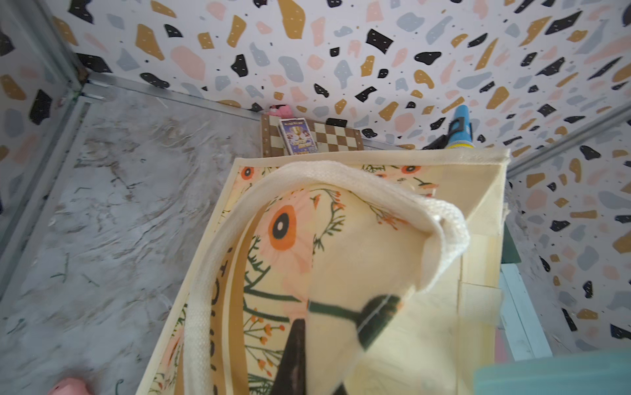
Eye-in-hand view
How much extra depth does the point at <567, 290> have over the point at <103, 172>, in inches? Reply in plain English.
How much farther the point at <567, 290> is than the point at <103, 172> from the camera: 11.0 in.
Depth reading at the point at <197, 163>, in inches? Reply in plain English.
The camera sees the point at <197, 163> at a depth of 15.8 in.
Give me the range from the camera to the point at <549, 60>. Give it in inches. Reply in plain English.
The point at <549, 60> sits 17.6 in from the camera.
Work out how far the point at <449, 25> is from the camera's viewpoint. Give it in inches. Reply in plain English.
The picture puts the point at <449, 25> at a depth of 15.1 in.
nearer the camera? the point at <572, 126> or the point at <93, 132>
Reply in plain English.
Comparing the point at <572, 126> and the point at <93, 132>, the smaller distance from the camera belongs to the point at <93, 132>.
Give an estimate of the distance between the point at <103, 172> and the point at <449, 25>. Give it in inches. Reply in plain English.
A straight line from the point at <103, 172> to the point at <449, 25> would be 24.2 in long.
